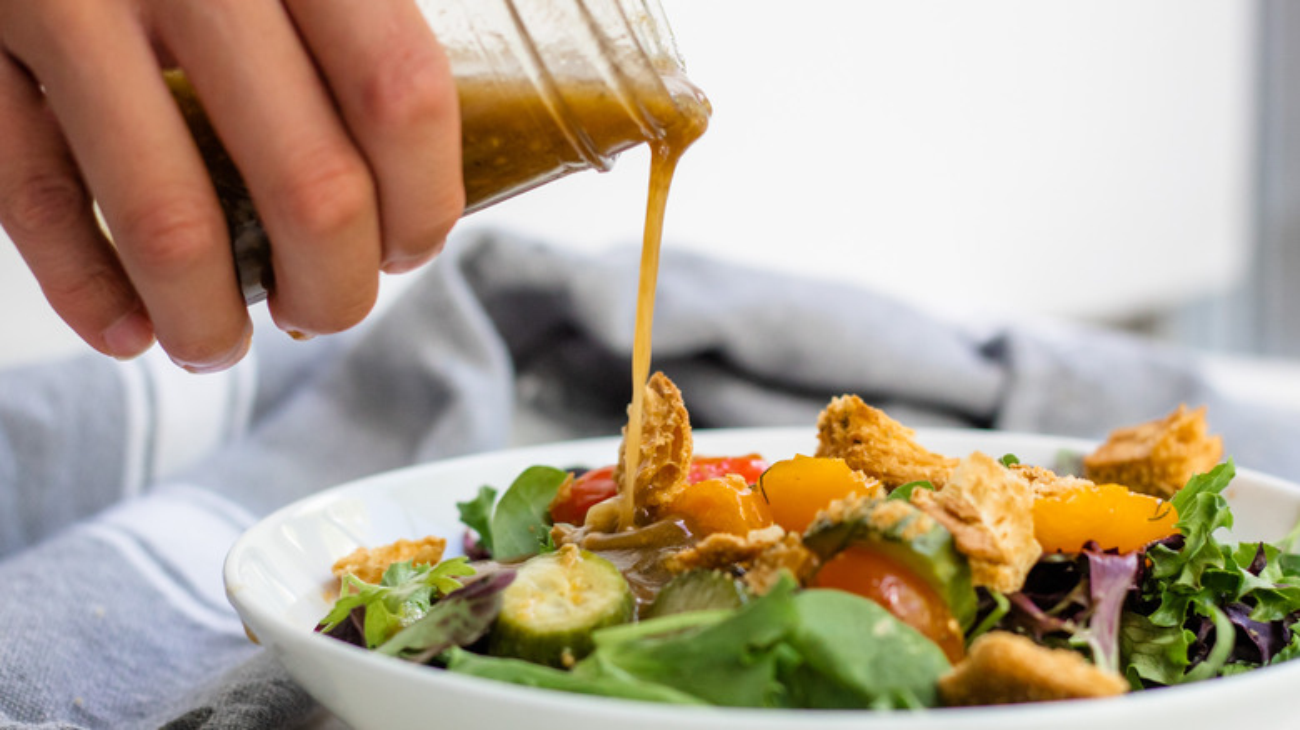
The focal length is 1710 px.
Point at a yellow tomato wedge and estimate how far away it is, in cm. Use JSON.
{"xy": [1100, 519], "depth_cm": 32.5}
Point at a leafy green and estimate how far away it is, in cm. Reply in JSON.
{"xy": [749, 655], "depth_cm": 26.9}
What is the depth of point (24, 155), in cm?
28.2
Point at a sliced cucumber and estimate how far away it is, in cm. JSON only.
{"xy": [899, 545], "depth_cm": 28.9}
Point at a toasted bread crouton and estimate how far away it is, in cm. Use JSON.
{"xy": [1024, 674], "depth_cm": 26.1}
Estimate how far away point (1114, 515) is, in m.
0.327
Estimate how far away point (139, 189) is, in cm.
26.6
